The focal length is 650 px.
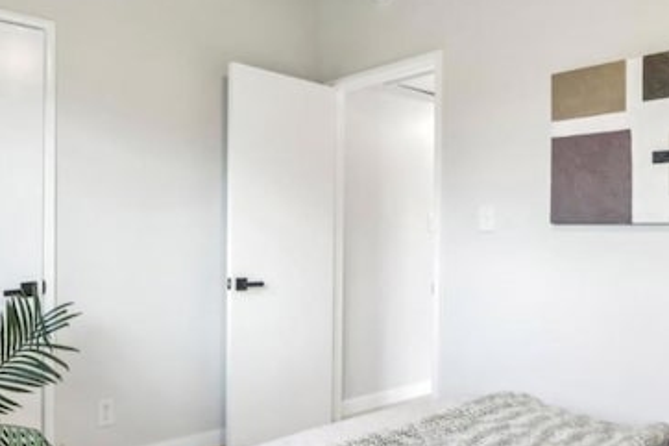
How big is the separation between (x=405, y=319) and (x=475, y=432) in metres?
2.69

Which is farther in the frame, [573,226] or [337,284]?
[337,284]

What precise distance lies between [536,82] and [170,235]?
1804 mm

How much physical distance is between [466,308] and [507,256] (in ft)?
1.06

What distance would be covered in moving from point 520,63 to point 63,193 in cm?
208

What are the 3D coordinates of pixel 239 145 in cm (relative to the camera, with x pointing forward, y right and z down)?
(321, -48, -38)

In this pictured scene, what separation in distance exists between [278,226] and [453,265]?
0.89m

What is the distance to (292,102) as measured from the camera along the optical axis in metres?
3.45

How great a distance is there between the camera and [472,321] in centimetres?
315

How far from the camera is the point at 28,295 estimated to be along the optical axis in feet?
8.17

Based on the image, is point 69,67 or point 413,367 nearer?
point 69,67

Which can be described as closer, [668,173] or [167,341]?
[668,173]

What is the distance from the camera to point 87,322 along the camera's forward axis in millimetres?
2767

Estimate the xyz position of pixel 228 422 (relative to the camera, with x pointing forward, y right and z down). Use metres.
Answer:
(3.13, -0.52, 0.98)

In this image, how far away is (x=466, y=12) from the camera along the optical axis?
126 inches

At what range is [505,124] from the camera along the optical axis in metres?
3.05

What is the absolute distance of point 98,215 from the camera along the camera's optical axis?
2819 millimetres

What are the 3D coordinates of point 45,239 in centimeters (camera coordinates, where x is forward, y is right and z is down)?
(262, -121, 7)

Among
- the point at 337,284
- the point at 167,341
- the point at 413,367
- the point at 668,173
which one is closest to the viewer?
the point at 668,173

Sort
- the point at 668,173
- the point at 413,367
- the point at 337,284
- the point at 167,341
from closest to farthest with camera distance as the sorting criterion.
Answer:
1. the point at 668,173
2. the point at 167,341
3. the point at 337,284
4. the point at 413,367

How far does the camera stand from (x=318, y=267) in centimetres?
358

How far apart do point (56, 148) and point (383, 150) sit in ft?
7.59

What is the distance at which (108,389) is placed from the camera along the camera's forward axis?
9.34 feet
